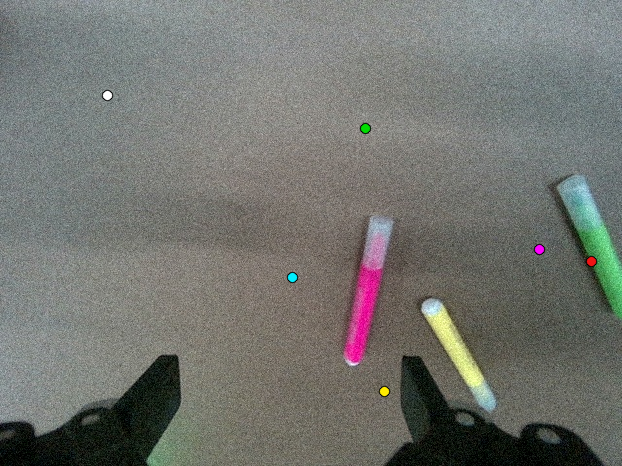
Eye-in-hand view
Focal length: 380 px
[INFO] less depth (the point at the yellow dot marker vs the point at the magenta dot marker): the point at the magenta dot marker
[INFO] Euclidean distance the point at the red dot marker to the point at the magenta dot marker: 0.035 metres
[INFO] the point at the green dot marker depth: 0.229 metres
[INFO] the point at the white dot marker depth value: 0.227 metres
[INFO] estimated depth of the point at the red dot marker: 0.260 metres
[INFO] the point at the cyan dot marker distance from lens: 0.285 metres
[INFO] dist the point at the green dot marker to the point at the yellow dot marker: 0.236 metres
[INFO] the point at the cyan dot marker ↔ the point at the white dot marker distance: 0.169 metres
